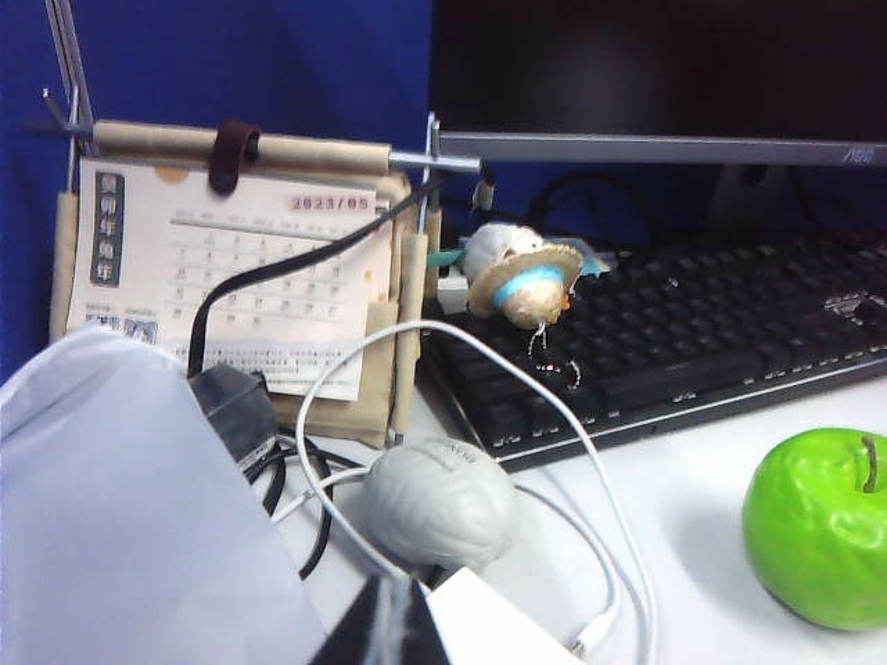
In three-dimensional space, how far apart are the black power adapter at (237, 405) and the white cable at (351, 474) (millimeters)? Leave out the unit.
66
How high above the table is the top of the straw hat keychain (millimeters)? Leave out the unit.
97
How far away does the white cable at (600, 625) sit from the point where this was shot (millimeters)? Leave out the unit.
257
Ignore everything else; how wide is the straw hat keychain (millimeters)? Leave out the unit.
69
